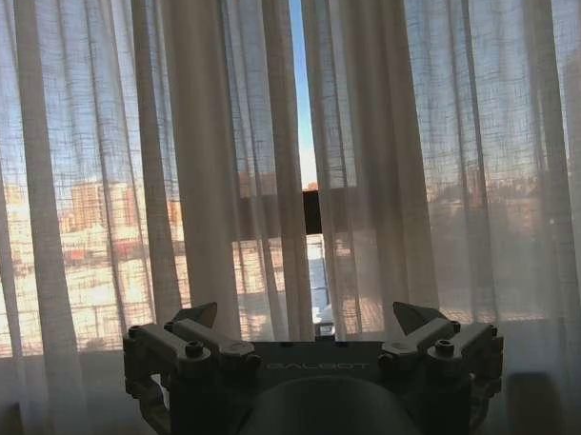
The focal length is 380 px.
The direct distance between pixel (134,294) and the narrow slit at (301,94) works out to 11.3 feet.
As far as I can tell, pixel (410,84) is 16.2 feet from the camera.
From the lens, pixel (540,366) is about 15.1 feet away.
The z-distance from the camera to the narrow slit at (301,94) is 16.6 feet.
Pixel (99,376) has a depth from the camera of 15.4 feet.
From where the picture was taken, pixel (36,246) is about 15.7 feet away.
In this image, the depth of pixel (134,294) is roughly 16.1 feet.
